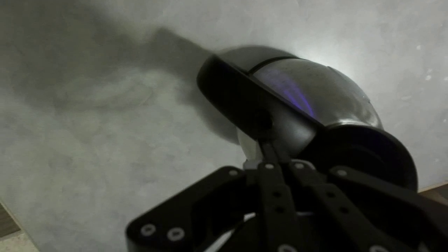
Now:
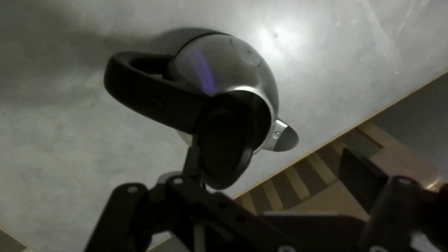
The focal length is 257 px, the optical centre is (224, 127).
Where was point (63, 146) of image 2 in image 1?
[103, 140]
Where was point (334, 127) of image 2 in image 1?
hidden
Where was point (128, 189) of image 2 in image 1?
on the gripper
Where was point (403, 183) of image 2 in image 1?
on the gripper
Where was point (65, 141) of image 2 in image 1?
[106, 136]
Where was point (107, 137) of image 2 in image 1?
[150, 141]
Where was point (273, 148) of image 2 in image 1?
hidden
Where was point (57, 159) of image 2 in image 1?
[92, 152]
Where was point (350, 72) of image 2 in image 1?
[427, 132]
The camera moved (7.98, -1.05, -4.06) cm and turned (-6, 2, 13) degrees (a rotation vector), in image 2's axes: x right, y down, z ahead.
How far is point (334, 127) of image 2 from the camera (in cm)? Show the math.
In image 1: hidden, so can't triangulate
Depth ≈ 53.2 cm
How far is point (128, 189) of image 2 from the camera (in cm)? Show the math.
In image 1: it moves with the camera, so can't triangulate
Depth ≈ 10.6 cm
